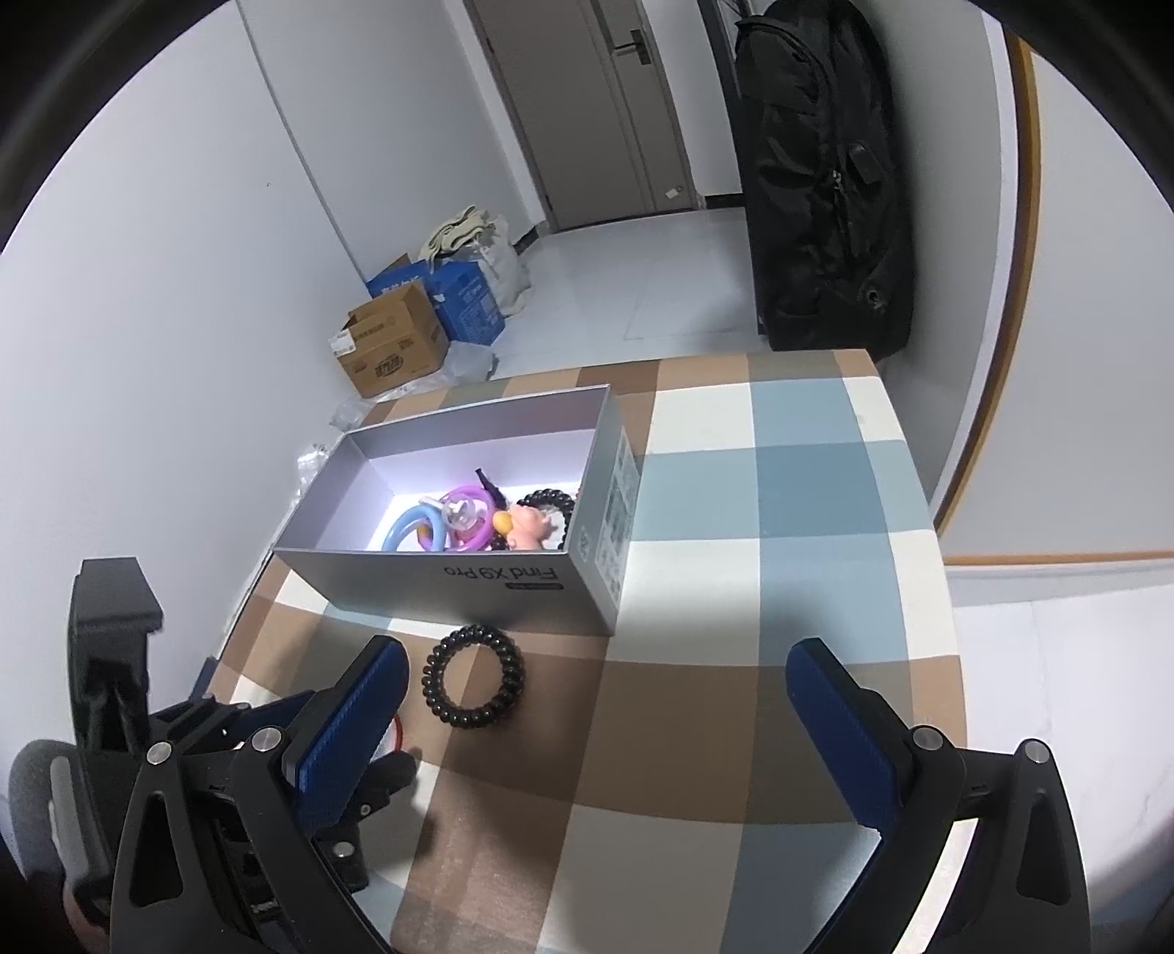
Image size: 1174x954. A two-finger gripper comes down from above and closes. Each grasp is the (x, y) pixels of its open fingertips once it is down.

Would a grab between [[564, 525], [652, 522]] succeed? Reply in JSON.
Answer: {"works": true}

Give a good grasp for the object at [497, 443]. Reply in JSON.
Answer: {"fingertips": [[353, 630], [383, 547]]}

